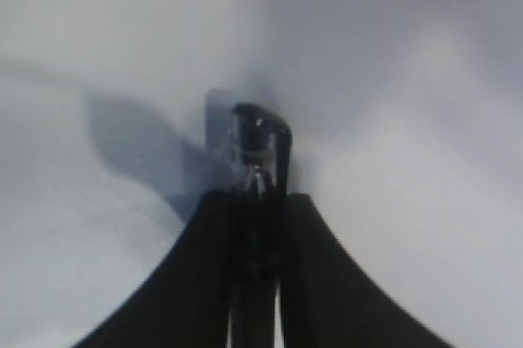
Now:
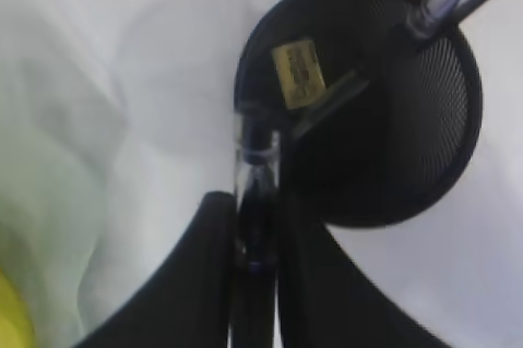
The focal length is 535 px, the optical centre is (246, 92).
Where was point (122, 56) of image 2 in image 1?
out of view
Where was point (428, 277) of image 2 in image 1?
[478, 22]
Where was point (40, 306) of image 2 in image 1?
out of view
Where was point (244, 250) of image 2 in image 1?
moved
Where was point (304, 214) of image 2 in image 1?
on the gripper
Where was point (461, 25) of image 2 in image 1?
out of view
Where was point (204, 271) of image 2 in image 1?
on the gripper
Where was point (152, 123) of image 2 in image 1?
out of view
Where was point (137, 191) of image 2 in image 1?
out of view
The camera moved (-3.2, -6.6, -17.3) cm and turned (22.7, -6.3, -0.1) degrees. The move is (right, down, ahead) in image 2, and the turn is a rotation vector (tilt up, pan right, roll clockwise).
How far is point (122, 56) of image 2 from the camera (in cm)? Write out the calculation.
In image 1: out of view, so can't triangulate
Depth by eye: about 28.0 cm
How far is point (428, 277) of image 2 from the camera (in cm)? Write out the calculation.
In image 1: (478, 22)
Lens distortion: small
With the camera's turn undone = (478, 22) rotated by (-22.7, 6.3, 0.1) degrees = (560, 241)
Shift in x = 560 - 428 = 132 px
Pixels from centre = 560 - 246 = 314 px
Depth = (focal length * move right - pixels from centre * move ahead) / shift = (535 * (-3.2) - 314 * (-17.3)) / 132 = (-1712 - (-5432.2)) / 132 = 3720.2 / 132 = 28.2 cm
